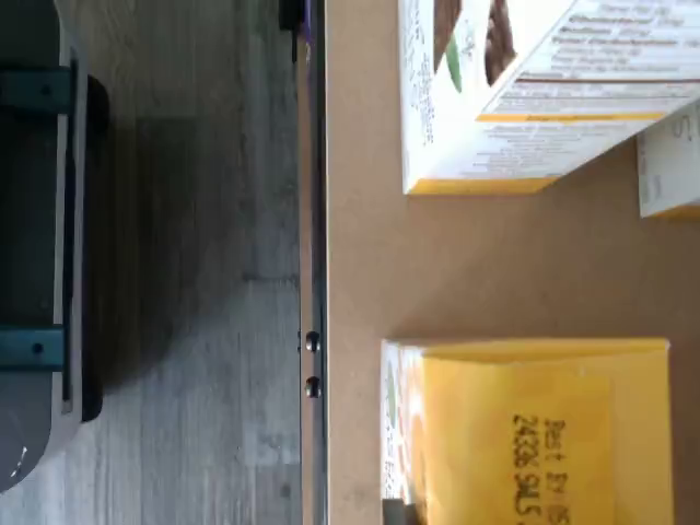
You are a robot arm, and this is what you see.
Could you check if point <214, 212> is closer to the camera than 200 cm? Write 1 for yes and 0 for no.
1
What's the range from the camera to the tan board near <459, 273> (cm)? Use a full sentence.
The range from the camera to the tan board near <459, 273> is 25.1 cm.
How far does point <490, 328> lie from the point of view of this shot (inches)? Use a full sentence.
Point <490, 328> sits 9.9 in from the camera.
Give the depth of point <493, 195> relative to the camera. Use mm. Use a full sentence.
From the lens, point <493, 195> is about 255 mm away.
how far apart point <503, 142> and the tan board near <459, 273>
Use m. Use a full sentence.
The actual distance between point <503, 142> and the tan board near <459, 273> is close to 0.079 m.
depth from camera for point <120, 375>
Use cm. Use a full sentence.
Along the camera's viewing axis, point <120, 375> is 93.3 cm out.
